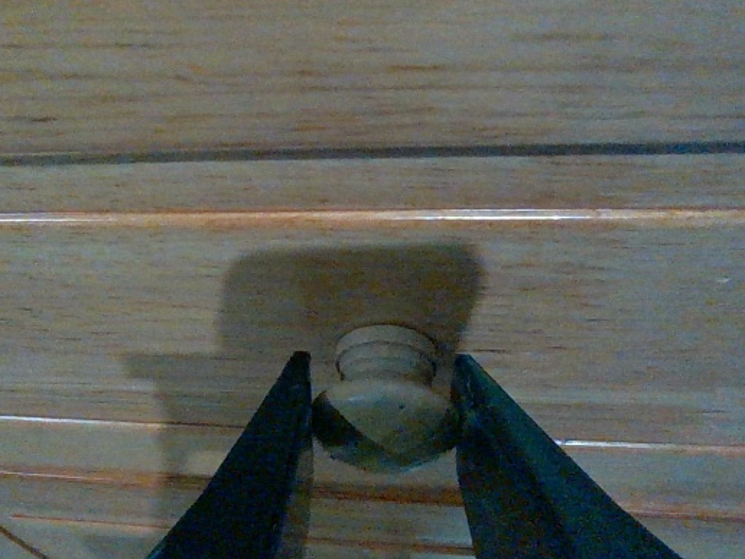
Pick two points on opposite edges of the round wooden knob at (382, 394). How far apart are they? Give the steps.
Physical span ≈ 2.3 cm
Edge pixels: (376, 324), (390, 470)
Span in the image = √((390 − 376)² + (470 − 324)²) = 147 px
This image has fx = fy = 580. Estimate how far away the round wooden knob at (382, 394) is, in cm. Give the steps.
Depth = focal length × physical span ÷ span in the image = 580 × 2.3 ÷ 147 = 9.1 cm
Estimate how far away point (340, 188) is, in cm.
7.7
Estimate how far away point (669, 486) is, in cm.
13.6
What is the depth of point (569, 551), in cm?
6.1
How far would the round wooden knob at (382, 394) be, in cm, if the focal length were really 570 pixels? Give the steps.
Depth = focal length × physical span ÷ span in the image = 570 × 2.3 ÷ 147 = 8.9 cm
